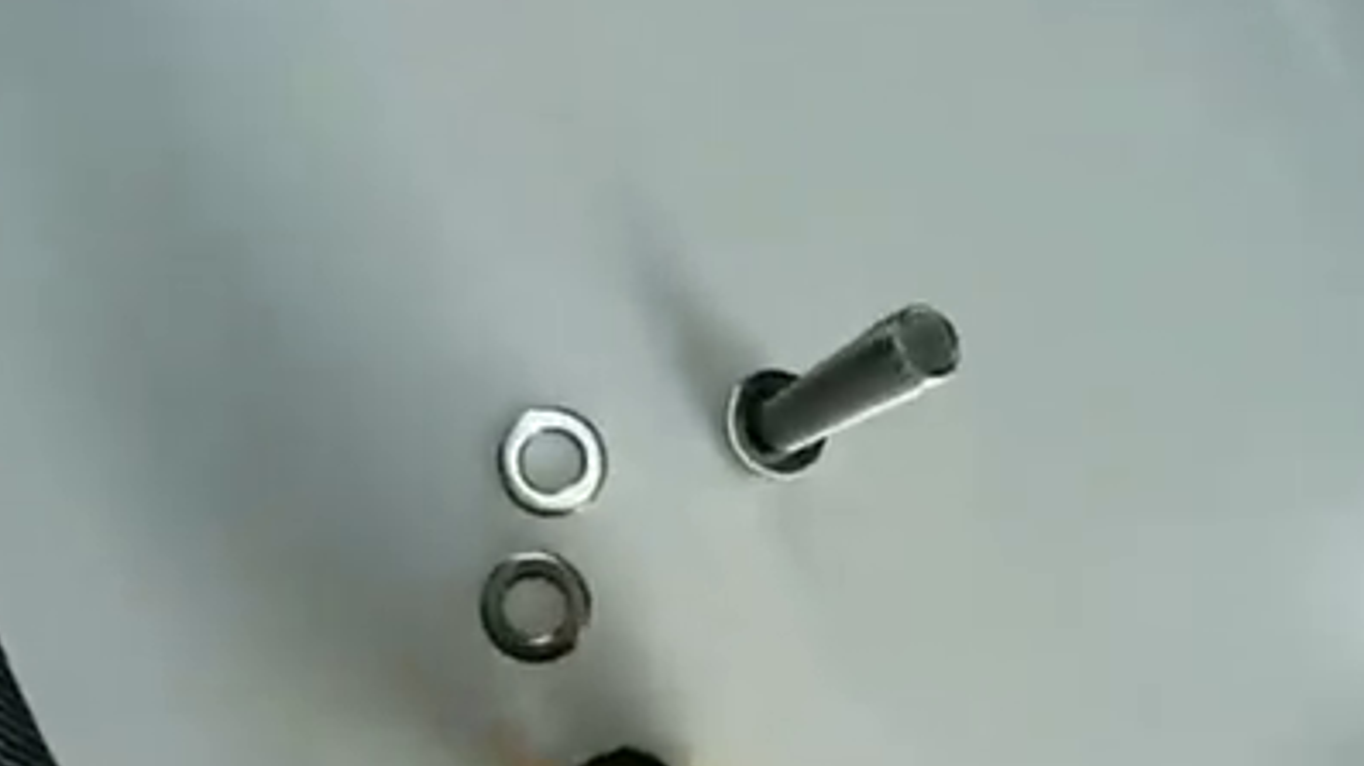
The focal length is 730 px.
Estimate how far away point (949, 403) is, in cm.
14.2
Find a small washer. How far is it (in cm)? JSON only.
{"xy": [544, 420], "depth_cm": 13.3}
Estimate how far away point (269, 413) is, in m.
0.130
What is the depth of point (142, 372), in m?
0.128
